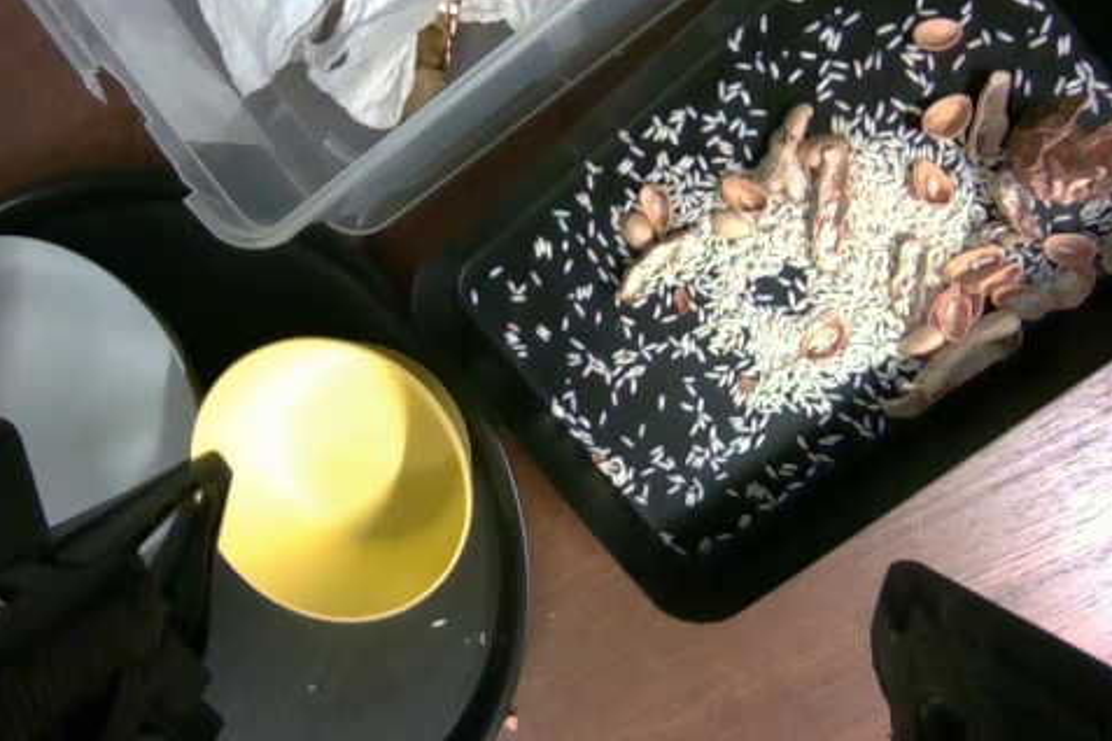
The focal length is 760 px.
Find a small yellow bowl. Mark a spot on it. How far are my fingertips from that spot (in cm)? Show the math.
Where the fingertips would meet: pixel (509, 597), depth ≈ 9.5 cm
Small yellow bowl: pixel (334, 427), depth ≈ 34.7 cm
Ahead = object depth - fingertip depth = 34.7 - 9.5 = 25.2 cm
Right of the fingertips ≈ -8.1 cm
Down from the fingertips ≈ 1.5 cm
Distance = √(ahead² + right² + down²) = √(25.2² + (-8.1)² + 1.5²) = 26.5 cm
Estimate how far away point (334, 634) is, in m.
0.366
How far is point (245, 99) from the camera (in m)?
0.319
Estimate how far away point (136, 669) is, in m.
0.091
